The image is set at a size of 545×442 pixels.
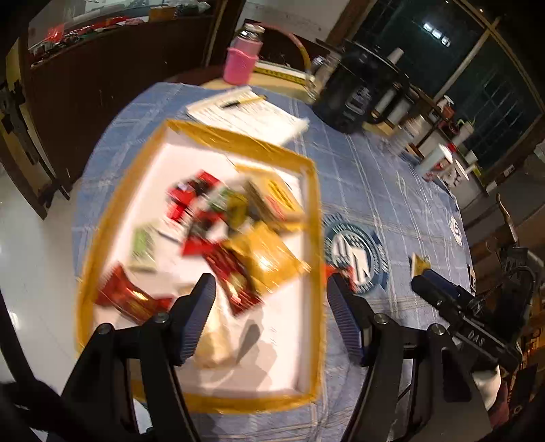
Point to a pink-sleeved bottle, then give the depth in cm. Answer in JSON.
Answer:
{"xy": [243, 63], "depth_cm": 42.3}

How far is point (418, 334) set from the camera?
2.43 inches

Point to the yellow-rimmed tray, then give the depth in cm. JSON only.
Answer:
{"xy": [315, 218], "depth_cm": 25.5}

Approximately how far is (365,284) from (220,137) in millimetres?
294

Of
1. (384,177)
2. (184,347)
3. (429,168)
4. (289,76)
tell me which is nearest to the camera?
(184,347)

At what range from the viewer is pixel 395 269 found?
31.2 cm

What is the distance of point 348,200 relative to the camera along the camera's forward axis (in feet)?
1.137

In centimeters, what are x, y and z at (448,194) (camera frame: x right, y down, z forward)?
(67.4, -11.2, 57.7)

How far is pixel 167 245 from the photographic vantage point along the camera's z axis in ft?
0.666

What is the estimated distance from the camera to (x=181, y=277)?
0.193m

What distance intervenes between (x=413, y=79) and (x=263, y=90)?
1.375m

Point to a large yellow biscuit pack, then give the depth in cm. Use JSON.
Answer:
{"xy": [269, 253], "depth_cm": 21.0}

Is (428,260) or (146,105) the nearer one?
(146,105)

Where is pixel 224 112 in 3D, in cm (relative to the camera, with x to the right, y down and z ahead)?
(-8.5, -21.0, 34.4)

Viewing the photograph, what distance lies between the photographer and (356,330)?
69 millimetres

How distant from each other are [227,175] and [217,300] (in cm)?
16.4

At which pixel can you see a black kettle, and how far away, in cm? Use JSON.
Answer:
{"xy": [358, 99], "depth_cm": 38.8}

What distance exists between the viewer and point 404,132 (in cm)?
42.5

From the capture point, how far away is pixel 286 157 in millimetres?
293

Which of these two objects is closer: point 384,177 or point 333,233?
point 333,233

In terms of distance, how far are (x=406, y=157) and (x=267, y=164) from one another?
526 millimetres
